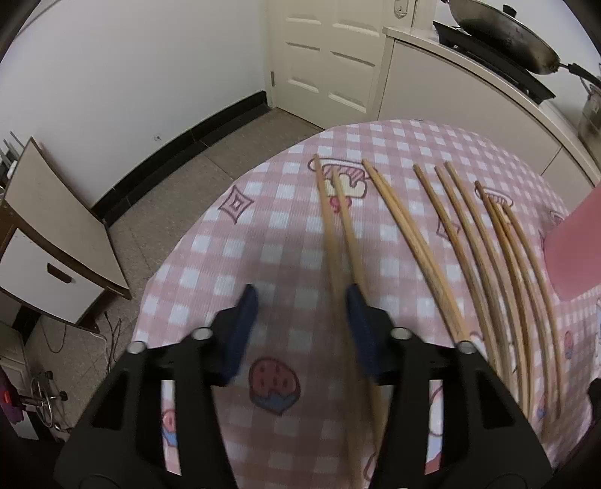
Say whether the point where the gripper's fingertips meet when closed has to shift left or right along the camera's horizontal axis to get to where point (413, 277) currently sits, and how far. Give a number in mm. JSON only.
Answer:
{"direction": "right", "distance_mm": 68}

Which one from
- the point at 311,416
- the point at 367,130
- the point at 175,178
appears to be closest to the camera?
the point at 311,416

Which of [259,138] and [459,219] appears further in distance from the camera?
[259,138]

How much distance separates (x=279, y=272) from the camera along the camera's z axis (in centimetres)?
13.1

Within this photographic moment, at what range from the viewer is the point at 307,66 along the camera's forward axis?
1.028 metres

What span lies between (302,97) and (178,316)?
141.0cm

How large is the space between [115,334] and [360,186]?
3.677ft

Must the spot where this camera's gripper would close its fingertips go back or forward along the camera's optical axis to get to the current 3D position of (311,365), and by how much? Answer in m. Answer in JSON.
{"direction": "back", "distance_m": 0.026}

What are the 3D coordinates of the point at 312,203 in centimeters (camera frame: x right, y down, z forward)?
(0.7, -1.9, 15.6)

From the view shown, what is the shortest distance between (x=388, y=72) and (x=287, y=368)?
0.512 m

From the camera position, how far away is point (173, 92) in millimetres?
940

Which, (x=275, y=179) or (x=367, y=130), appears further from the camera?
(x=367, y=130)

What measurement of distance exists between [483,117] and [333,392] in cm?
46.5

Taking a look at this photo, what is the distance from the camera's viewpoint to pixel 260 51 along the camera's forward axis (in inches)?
44.01

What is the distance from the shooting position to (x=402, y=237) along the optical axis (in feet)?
0.468

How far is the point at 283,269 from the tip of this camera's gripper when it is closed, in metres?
0.018

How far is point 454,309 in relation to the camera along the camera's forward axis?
0.115m

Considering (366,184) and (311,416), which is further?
(366,184)

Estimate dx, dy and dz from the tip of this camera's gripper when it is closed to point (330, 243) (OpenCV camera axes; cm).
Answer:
(1.7, -2.8, 1.0)

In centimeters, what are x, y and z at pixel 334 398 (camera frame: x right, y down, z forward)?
(1.6, 8.4, 9.5)

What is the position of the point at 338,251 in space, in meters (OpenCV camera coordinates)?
(0.021, 0.011, 0.137)

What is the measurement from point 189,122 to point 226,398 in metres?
1.431

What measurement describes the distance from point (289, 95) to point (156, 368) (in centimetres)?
151.4

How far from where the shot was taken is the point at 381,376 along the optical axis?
6.2 centimetres

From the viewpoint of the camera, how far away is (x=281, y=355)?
0.108 metres

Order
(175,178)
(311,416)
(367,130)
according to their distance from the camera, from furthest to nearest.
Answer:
(175,178), (367,130), (311,416)

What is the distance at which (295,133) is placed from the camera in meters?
1.288
